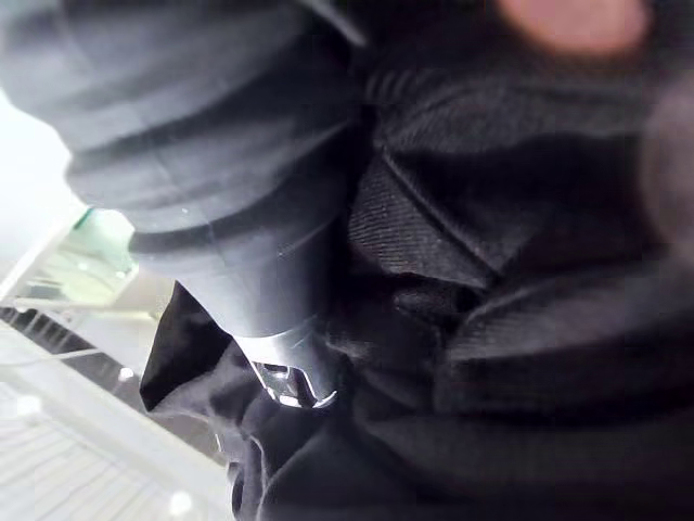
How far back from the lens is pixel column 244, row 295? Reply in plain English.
The camera is separated from pixel column 244, row 295 by 6.3 centimeters.

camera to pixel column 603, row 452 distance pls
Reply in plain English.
The image puts pixel column 603, row 452 at a depth of 4.7 centimeters.

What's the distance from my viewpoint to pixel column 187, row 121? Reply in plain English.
Along the camera's viewing axis, pixel column 187, row 121 is 4.5 centimeters out.

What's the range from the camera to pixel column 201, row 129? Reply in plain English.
From where the picture was taken, pixel column 201, row 129 is about 4.7 centimeters away.

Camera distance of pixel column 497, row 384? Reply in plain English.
The camera sees pixel column 497, row 384 at a depth of 5.6 centimeters.

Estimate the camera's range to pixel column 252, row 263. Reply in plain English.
The z-distance from the camera to pixel column 252, row 263 is 5.8 centimeters.

